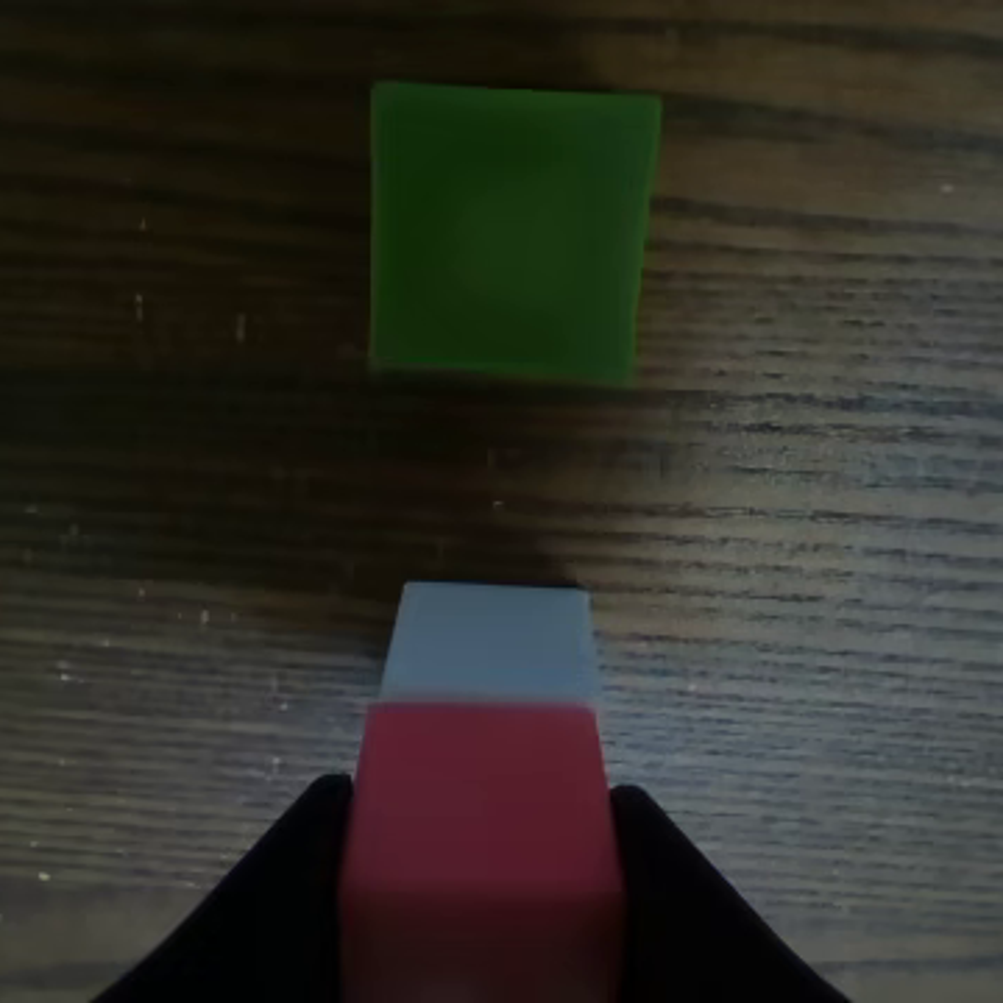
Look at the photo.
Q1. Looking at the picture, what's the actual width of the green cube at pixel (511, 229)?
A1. about 25 millimeters

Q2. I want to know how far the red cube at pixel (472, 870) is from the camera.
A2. about 76 millimeters

